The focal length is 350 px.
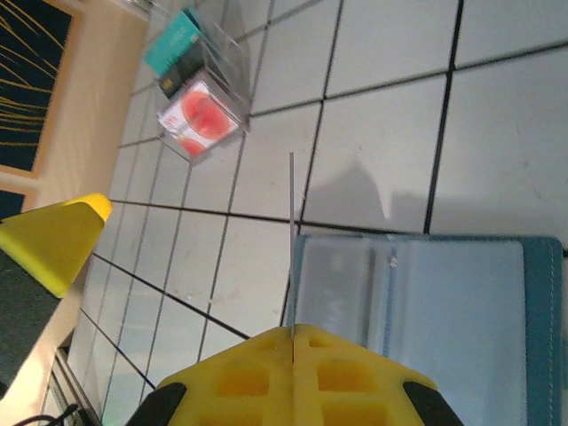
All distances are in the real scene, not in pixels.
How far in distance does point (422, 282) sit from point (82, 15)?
2.608 feet

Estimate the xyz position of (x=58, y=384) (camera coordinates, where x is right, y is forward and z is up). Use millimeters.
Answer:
(-407, 626, -303)

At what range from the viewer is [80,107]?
68.0 centimetres

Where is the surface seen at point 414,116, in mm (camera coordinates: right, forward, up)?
(81, 218, 62)

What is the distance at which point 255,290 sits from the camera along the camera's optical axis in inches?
11.55

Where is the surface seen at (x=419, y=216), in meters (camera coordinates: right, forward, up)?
(0.079, 0.203, 0.000)

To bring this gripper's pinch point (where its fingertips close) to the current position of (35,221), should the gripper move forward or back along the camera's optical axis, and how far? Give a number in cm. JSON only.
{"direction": "forward", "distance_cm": 4.0}

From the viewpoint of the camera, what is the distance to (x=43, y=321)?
0.425 ft

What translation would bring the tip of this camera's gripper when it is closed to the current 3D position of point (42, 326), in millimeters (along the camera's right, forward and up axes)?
(-92, 37, -6)

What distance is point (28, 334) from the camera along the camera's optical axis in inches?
5.03

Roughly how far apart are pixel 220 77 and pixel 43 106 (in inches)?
19.44

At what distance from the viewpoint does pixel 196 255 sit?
0.373 meters

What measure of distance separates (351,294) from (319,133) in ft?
0.420

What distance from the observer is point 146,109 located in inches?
22.75

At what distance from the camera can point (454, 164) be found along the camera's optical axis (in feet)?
0.636

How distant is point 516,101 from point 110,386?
538mm

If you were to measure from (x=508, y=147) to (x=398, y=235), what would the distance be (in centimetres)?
7.2

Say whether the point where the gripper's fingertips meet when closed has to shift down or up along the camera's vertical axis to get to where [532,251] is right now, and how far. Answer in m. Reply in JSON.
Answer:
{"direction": "up", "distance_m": 0.019}

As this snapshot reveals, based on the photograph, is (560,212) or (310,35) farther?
(310,35)

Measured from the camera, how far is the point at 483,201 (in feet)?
0.588

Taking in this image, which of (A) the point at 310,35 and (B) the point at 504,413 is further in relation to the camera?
(A) the point at 310,35

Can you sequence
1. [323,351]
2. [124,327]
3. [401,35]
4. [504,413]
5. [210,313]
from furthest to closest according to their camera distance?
[124,327] > [210,313] > [401,35] > [504,413] > [323,351]

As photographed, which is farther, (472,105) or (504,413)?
(472,105)

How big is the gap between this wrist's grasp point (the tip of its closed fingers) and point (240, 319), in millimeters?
218

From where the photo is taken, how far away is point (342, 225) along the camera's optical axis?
0.242 m

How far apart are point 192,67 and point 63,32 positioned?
0.485 meters

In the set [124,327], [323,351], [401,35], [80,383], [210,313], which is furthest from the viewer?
[80,383]
